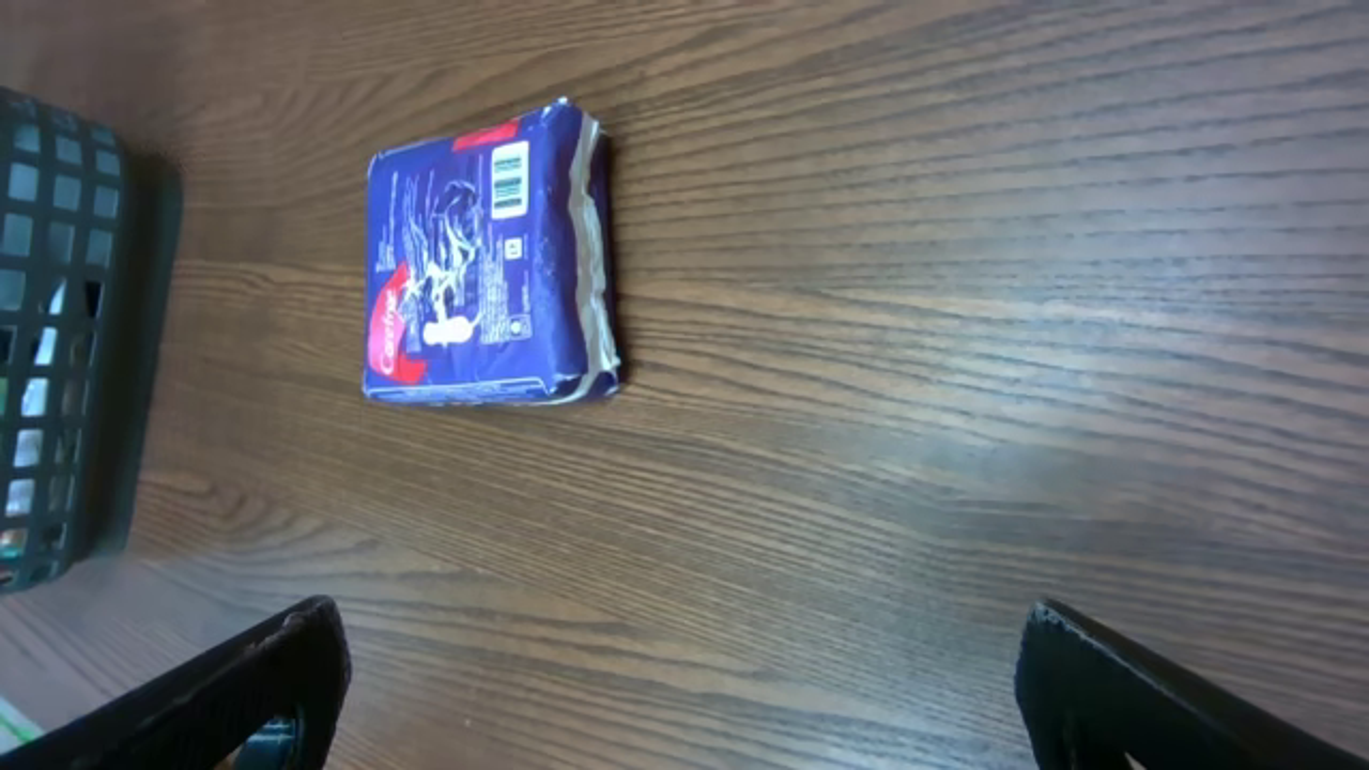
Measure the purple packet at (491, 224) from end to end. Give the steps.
Physical span ≈ 12.1 cm
Opposite edges: (491, 129), (491, 401)
Span in pixels = 401 - 129 = 272 px
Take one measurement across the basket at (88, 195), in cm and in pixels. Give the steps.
Physical span ≈ 32.9 cm
Opposite edges: (89, 122), (89, 555)
Span in pixels = 555 - 122 = 433 px
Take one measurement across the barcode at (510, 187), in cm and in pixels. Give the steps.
Physical span ≈ 3.3 cm
Opposite edges: (510, 144), (510, 217)
Span in pixels = 217 - 144 = 73 px
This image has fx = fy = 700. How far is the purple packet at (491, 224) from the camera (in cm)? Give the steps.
Depth = focal length × physical span / span in pixels = 700 × 12.1 / 272 = 31.1 cm
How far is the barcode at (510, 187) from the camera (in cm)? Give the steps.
Depth = focal length × physical span / span in pixels = 700 × 3.3 / 73 = 31.6 cm
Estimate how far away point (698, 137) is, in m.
0.323
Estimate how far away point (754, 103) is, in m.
0.311
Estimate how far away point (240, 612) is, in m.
0.479
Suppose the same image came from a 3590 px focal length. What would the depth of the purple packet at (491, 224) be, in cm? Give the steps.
Depth = focal length × physical span / span in pixels = 3590 × 12.1 / 272 = 159.7 cm
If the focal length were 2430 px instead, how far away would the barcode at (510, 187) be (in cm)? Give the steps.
Depth = focal length × physical span / span in pixels = 2430 × 3.3 / 73 = 109.8 cm
